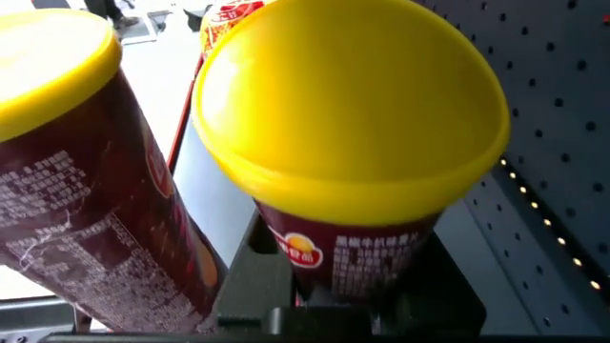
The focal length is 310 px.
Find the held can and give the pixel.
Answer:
(348, 124)

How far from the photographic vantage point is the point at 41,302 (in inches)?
16.17

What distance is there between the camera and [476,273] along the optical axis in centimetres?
24.7

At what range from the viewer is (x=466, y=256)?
0.26 metres

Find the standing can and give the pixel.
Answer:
[67, 143]

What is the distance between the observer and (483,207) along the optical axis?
0.26m

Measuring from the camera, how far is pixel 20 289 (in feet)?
1.37
